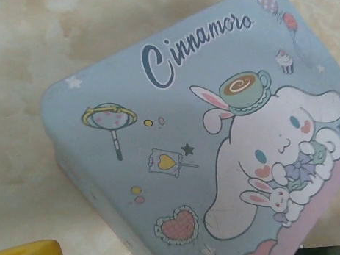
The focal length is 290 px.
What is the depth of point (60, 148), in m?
0.114
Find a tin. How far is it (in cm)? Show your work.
Location: (210, 142)
Edges: (141, 41), (301, 244)
Size in the image = sqrt((301 - 141)**2 + (244 - 41)**2) = 258 px
Physical size ~ 12.7 cm
Distance = focal length * physical size / size in the image = 290 * 12.7 / 258 = 14.3 cm
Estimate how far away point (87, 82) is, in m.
0.123
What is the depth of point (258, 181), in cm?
14.4
